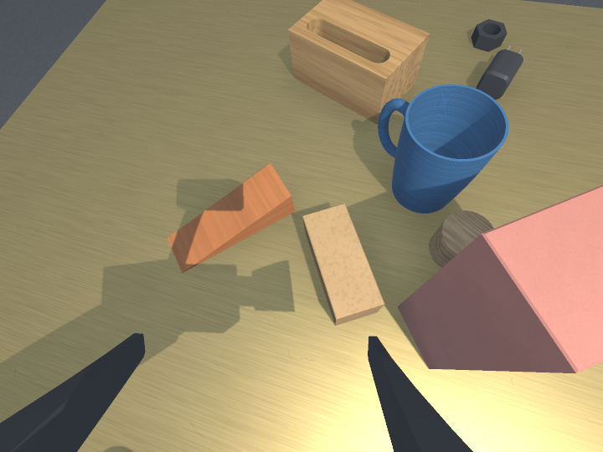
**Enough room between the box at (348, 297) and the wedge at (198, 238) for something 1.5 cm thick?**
Yes.

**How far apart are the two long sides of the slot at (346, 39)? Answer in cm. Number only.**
2.3

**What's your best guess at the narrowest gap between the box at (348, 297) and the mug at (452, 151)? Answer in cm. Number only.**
5.6

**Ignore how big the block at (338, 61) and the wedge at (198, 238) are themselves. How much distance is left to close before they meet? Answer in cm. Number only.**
12.7

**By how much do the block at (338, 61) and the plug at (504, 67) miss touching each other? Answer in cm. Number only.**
6.7

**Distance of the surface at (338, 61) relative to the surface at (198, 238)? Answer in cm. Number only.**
23.2

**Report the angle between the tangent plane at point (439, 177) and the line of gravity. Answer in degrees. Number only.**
2

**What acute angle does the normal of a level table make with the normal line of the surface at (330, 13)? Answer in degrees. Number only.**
0

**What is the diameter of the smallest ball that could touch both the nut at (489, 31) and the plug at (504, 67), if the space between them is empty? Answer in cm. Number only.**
2.3

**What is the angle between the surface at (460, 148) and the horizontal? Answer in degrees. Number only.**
85

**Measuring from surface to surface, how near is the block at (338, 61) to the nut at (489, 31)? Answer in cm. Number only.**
9.7

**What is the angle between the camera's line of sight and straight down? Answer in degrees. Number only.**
24

